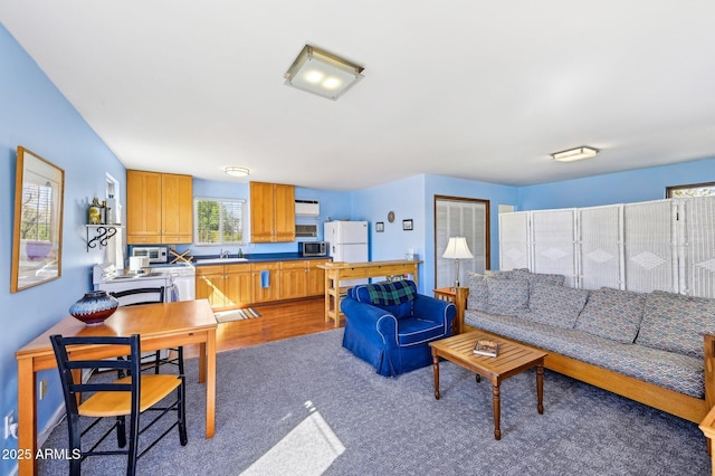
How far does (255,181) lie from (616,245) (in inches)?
231

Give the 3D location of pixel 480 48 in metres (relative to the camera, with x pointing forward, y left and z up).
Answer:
(1.71, -0.72, 1.11)

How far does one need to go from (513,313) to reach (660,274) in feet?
5.73

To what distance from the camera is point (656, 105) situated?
8.06 feet

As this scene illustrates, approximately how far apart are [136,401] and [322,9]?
7.23 ft

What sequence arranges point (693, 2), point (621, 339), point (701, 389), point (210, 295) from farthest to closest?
point (210, 295)
point (621, 339)
point (701, 389)
point (693, 2)

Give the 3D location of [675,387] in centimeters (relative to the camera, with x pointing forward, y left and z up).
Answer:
(207, -225, -106)

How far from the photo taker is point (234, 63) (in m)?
1.87

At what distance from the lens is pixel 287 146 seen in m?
3.60

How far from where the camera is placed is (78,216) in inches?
104

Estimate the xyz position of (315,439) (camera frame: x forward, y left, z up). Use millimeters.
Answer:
(2012, 288, -1388)

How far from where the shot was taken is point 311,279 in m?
6.33

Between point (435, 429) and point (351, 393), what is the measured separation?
2.57ft

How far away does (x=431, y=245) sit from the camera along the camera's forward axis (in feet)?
17.2

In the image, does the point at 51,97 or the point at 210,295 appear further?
the point at 210,295

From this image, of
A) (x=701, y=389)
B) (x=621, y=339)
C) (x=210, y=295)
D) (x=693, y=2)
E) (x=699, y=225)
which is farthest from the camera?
(x=210, y=295)

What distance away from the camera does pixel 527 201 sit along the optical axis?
6.48 m

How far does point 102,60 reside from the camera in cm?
185

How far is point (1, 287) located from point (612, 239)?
555 cm

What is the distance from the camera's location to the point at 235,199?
609cm

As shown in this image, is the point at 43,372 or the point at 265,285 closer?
the point at 43,372

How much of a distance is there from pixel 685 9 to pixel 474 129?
1.65 metres

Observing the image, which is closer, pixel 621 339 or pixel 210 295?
pixel 621 339
